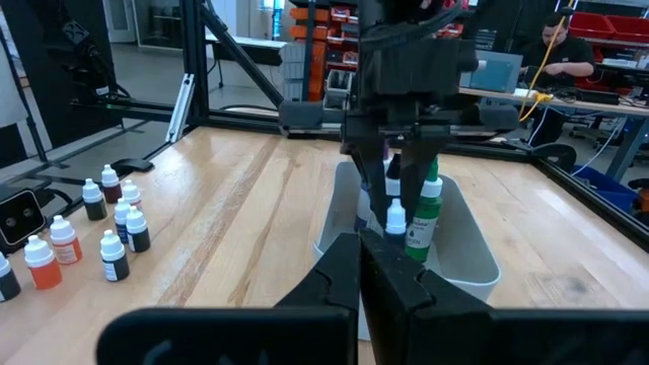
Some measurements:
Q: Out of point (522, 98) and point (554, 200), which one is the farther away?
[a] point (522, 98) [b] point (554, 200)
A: a
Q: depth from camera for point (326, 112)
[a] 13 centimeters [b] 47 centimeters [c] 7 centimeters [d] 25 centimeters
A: d
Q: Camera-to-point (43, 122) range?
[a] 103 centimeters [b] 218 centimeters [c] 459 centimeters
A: b
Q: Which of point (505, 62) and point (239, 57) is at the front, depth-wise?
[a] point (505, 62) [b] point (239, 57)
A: b
